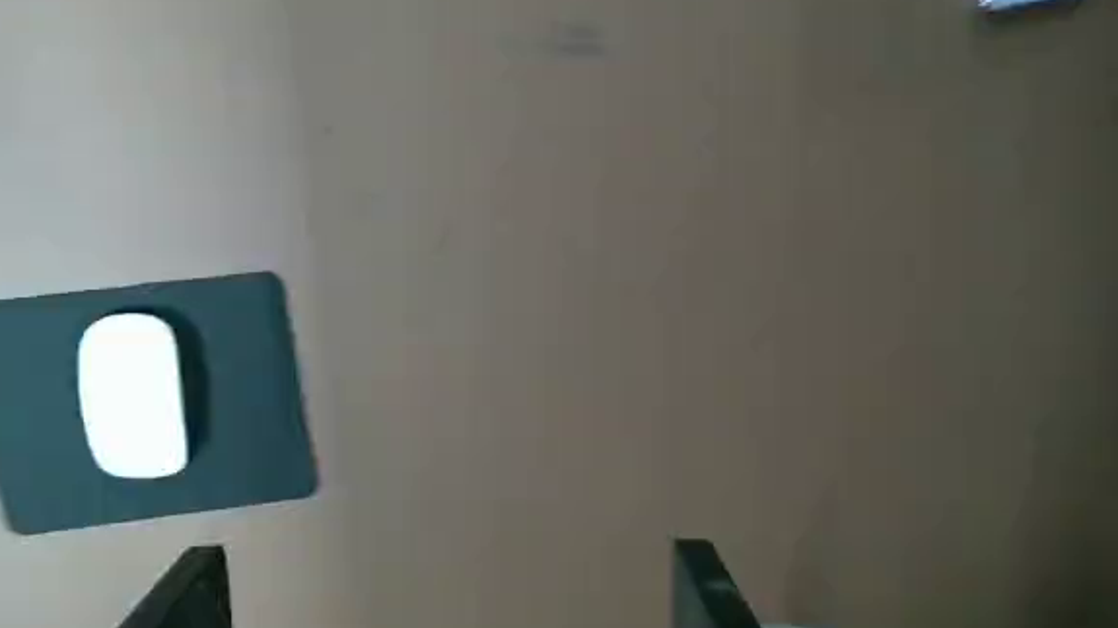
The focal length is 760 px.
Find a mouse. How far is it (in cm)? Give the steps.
Pixel: (131, 397)
Edge pixels: (81, 401), (181, 392)
Size in the image = sqrt((181 - 81)^2 + (401 - 392)^2) = 100 px
True size ≈ 6.3 cm
Distance from the camera = focal length * true size / size in the image = 760 * 6.3 / 100 = 47.9 cm
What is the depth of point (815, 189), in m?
0.514
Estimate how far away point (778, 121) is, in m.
0.498
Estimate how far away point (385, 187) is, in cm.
48.0
